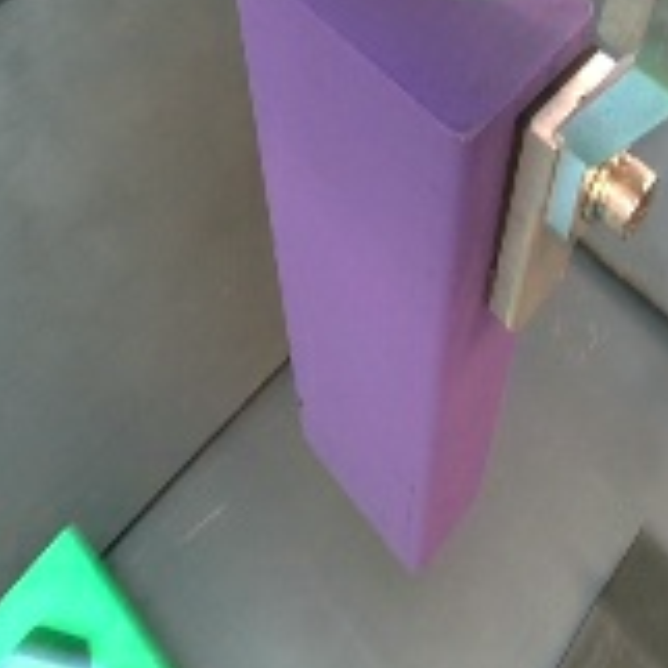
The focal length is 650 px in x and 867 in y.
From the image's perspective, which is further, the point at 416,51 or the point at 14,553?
the point at 14,553

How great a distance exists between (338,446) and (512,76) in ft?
0.484

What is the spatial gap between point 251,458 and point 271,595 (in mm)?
64

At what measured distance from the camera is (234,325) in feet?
1.305

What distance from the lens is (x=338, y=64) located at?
4.71 inches

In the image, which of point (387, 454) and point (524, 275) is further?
point (387, 454)

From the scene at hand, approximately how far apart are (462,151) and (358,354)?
89 mm

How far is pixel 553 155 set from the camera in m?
0.109

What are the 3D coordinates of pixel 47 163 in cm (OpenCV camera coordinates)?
(-14.8, -6.7, 34.2)

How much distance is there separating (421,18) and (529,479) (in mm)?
308

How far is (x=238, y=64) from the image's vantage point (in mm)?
384

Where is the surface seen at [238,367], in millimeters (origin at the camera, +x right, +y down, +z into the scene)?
(-58, 15, 402)

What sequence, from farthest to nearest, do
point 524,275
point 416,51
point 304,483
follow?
1. point 304,483
2. point 524,275
3. point 416,51

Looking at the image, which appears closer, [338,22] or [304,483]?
[338,22]

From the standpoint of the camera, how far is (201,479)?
0.396 metres

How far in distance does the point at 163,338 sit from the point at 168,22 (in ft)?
0.437

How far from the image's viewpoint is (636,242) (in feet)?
1.379

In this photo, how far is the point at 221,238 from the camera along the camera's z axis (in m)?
0.389

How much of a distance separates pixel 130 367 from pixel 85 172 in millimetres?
83

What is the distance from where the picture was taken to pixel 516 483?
1.260 ft

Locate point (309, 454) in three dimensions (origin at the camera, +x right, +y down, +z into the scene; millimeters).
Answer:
(-14, 55, 399)

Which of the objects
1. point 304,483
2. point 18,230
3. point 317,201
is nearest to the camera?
point 317,201

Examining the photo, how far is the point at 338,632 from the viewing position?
1.172 ft
